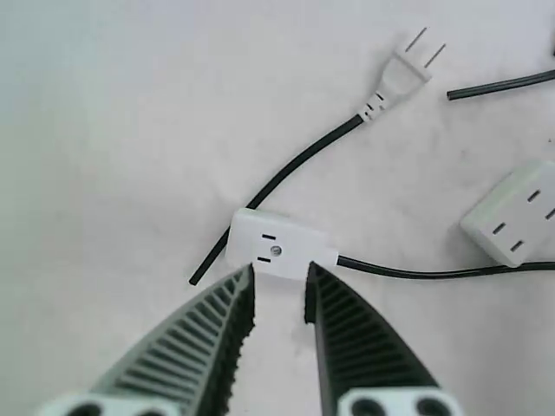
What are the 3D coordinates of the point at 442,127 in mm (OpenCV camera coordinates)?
(80, -35, 184)

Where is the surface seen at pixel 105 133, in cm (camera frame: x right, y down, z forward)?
(-8.3, -3.5, 20.0)

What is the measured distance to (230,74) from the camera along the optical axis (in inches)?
7.39

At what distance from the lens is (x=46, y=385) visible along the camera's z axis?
8.54 inches

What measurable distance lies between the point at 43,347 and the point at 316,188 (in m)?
0.170

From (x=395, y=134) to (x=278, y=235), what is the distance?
72 mm

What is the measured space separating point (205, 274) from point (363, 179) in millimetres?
93

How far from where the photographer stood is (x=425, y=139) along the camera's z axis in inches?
7.26

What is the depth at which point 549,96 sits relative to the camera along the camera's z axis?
0.180 m

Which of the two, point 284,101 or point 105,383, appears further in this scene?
point 284,101

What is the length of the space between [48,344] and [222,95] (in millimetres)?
163

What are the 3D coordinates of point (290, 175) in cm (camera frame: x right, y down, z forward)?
(1.0, -1.4, 19.5)

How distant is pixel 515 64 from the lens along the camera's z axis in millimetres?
179

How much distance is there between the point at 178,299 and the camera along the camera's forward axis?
0.206 m

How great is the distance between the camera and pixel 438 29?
0.178m

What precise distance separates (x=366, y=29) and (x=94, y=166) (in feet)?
0.487

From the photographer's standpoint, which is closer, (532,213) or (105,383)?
(105,383)

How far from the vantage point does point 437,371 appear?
0.656 ft

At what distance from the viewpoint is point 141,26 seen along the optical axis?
7.40 inches

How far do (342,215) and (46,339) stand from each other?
0.172 metres
